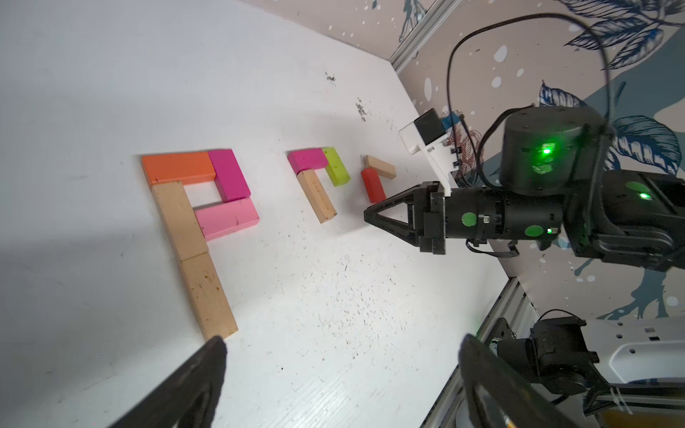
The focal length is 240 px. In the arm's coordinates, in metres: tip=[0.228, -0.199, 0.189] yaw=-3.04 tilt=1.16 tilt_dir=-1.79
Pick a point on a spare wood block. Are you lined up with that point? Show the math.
Spare wood block: at (380, 167)
Where the gripper would land if lowered vertically: (225, 365)
Gap right in the picture: about 0.204 m
Gap up in the picture: about 0.314 m
Picture right, in the arm's axes = (cos(yaw), sin(yaw)) = (cos(-3.04), sin(-3.04)) = (-0.995, -0.101)
Picture up, in the arm's axes = (-sin(yaw), cos(yaw)) = (0.101, -0.995)
Move = gap right * picture right + gap up * picture up = 0.204 * (-0.995, -0.101) + 0.314 * (0.101, -0.995) = (-0.171, -0.333) m
New position = tip + move = (0.228, -0.199) + (-0.171, -0.333) = (0.057, -0.532) m
Distance to move = sqrt((-0.171)^2 + (-0.333)^2) = 0.374 m
Lined up (within 0.02 m)? 0.374 >= 0.02, so no
